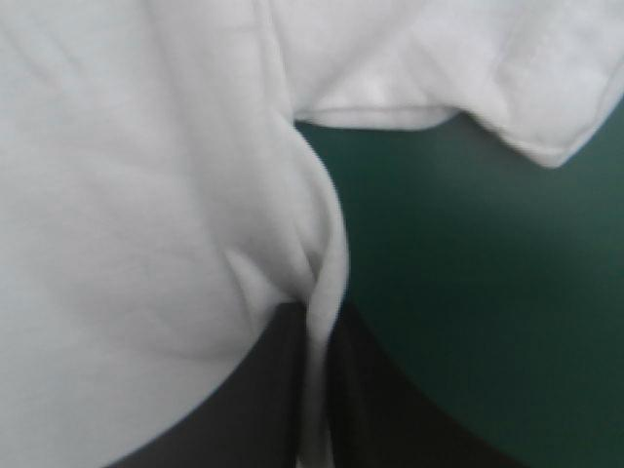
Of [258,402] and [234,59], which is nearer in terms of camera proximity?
[258,402]

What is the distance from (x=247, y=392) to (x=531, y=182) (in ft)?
0.25

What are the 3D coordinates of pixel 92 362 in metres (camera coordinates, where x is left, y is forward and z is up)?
(0.058, 0.129, -0.040)

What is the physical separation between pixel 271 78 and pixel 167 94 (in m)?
0.03

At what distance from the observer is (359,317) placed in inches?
4.31

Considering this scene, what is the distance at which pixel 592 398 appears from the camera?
12.1cm

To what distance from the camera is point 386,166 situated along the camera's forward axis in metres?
0.11

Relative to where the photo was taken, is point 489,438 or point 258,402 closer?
point 258,402

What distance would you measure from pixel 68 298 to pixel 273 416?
77 millimetres

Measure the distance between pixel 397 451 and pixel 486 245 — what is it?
6.2 cm

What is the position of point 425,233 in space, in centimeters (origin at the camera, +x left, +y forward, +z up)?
(-2.7, 11.3, -0.5)

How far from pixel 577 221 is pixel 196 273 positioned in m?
0.09

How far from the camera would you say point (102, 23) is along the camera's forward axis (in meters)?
0.11

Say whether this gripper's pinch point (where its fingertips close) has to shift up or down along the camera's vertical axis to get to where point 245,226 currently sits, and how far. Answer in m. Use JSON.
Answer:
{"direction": "up", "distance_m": 0.028}

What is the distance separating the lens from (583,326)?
0.12m

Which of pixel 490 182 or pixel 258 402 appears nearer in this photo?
pixel 258 402

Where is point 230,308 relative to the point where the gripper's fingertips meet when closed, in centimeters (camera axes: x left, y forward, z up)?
(2.2, 0.2, 0.7)

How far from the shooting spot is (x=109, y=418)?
5.26 inches

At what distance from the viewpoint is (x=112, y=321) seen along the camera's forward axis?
0.414 ft

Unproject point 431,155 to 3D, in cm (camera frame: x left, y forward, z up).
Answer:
(-2.7, 10.8, 1.2)

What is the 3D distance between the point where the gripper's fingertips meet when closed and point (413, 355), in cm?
2.5

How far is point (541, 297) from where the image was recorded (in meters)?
0.11

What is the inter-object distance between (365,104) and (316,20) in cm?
2.0

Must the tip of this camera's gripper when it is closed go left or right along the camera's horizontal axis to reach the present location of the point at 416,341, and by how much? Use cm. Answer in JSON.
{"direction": "right", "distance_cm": 2.5}

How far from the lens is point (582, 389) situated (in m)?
0.12
